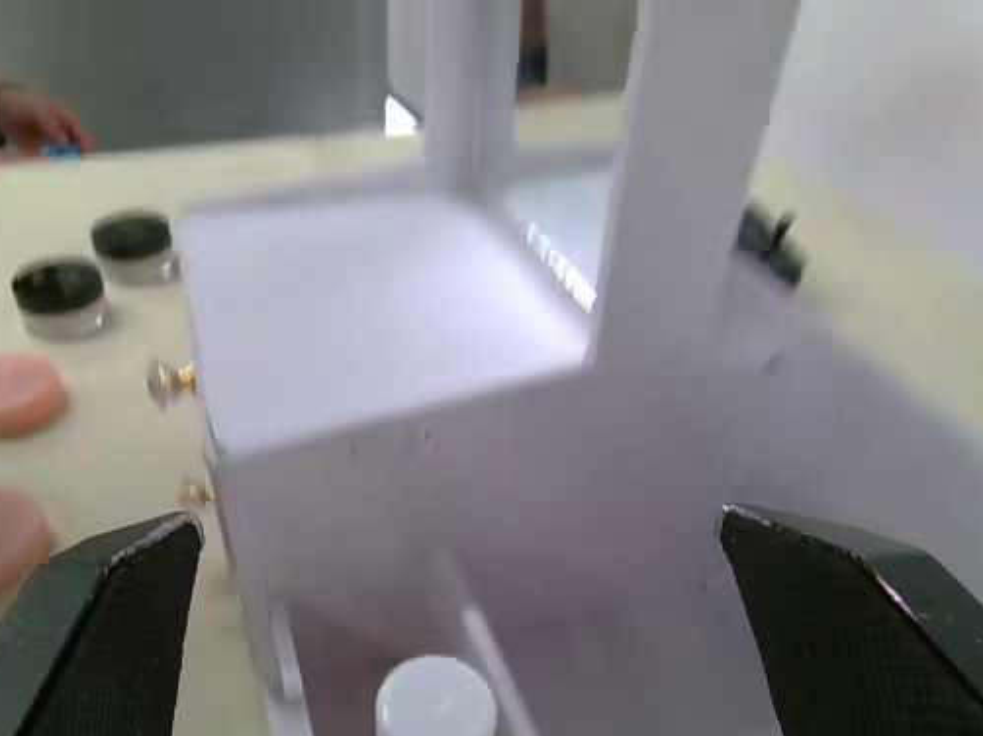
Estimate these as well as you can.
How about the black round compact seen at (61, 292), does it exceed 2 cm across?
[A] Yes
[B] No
[A] Yes
